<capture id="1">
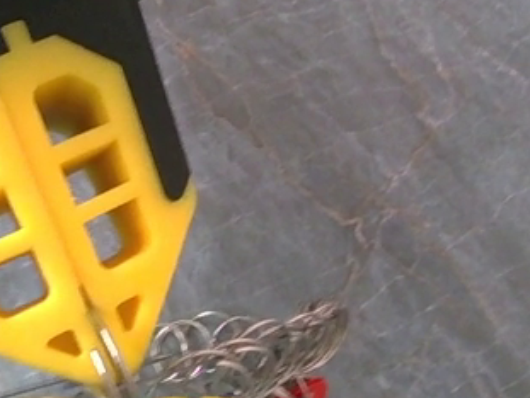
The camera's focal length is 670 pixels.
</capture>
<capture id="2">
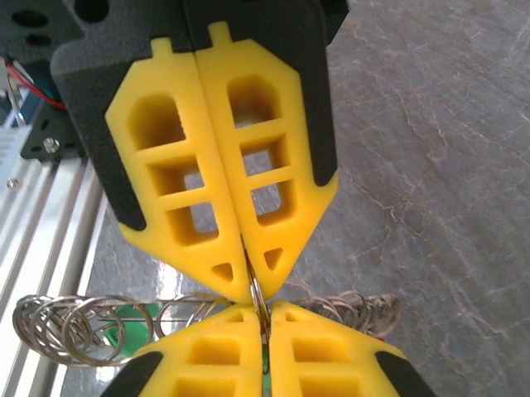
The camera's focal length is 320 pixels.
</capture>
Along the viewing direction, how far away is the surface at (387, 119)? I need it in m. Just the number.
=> 0.312
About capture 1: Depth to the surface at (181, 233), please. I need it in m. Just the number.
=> 0.121
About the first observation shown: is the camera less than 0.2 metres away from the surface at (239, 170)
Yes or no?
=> No
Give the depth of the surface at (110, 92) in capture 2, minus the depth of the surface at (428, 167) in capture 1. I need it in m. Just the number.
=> -0.240
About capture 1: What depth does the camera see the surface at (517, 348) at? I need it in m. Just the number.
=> 0.263
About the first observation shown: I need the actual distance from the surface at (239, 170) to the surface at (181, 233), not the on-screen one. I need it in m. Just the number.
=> 0.179
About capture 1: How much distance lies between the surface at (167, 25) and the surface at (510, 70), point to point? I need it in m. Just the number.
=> 0.172
